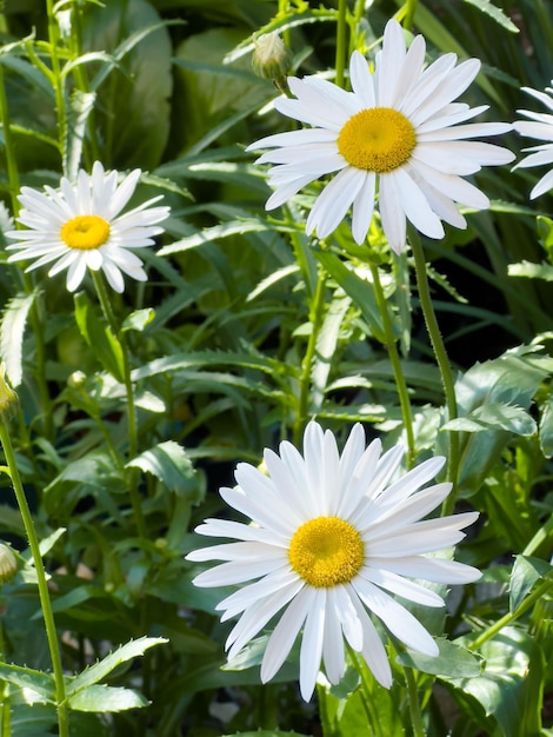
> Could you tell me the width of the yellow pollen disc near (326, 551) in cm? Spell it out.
Two centimetres
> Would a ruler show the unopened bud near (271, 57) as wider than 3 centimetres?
No
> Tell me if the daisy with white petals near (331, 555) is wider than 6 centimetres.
Yes
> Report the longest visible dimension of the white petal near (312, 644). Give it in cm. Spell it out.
Three centimetres
